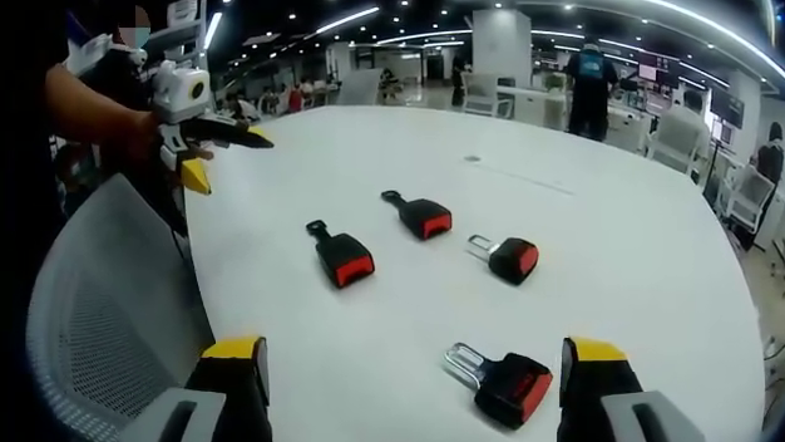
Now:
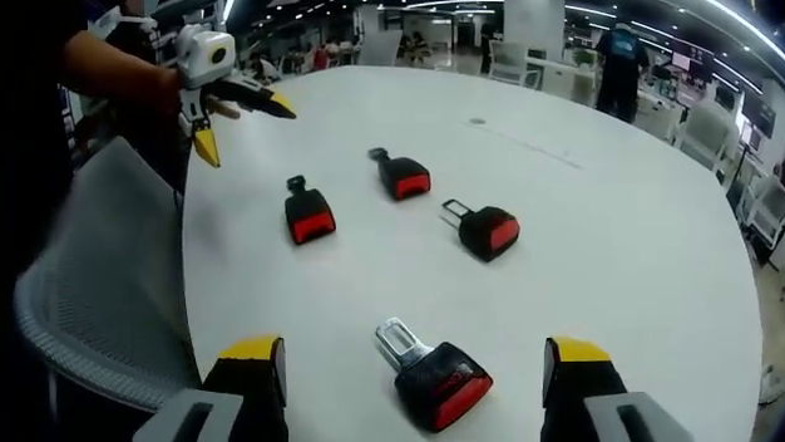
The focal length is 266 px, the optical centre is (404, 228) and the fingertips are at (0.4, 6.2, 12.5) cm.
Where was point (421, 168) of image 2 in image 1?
[442, 209]
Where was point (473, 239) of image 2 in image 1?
[504, 267]
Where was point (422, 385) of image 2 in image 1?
[501, 390]
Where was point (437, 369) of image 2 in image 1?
[510, 375]
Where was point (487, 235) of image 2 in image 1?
[517, 263]
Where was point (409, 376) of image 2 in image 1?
[489, 385]
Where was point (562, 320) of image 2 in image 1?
[590, 327]
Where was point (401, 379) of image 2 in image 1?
[482, 390]
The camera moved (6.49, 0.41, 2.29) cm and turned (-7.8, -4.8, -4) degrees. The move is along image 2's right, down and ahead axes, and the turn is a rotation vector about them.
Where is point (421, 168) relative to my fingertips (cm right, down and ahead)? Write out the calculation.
Same point in image 1: (442, 209)
Lens distortion: small
Without the rotation = (442, 209) rotated by (7.8, 4.8, 4) degrees = (469, 175)
Disparity in x = 469 − 421 = 48 px
Pixels from centre = 469 − 404 = 65 px
Depth = (focal length × move right − pixels from centre × move ahead) ÷ disparity = (266 × 6.49 − 65 × 2.29) ÷ 48 = (1726.34 − 148.85) ÷ 48 = 1577.49 ÷ 48 = 32.9 cm
Right of the camera = (x − centre x) × depth ÷ focal length = (421 − 404) × 32.9 ÷ 266 = 2.1 cm
Down from the camera = (y − centre y) × depth ÷ focal length = (168 − 228) × 32.9 ÷ 266 = -7.4 cm
From the fingertips = (right, down, depth) − fingertips = (2.1, -7.4, 32.9) − (0.4, 6.2, 12.5) = (1.7, -13.6, 20.4) cm
Between the fingers? no
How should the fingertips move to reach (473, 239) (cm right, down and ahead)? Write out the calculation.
Same point in image 1: (504, 267)
Lens distortion: too large to triangulate
Depth by eye ≈ 24.8 cm
Right of the camera = (x − centre x) × depth ÷ focal length = (473 − 404) × 24.8 ÷ 266 = 6.4 cm
Down from the camera = (y − centre y) × depth ÷ focal length = (239 − 228) × 24.8 ÷ 266 = 1.0 cm
From the fingertips = (right, down, depth) − fingertips = (6.4, 1.0, 24.8) − (0.4, 6.2, 12.5) = (6.0, -5.2, 12.3) cm
Between the fingers? no
